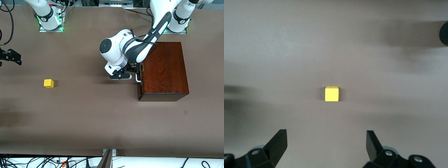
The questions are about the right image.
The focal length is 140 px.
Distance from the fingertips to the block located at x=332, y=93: 13.4 inches.
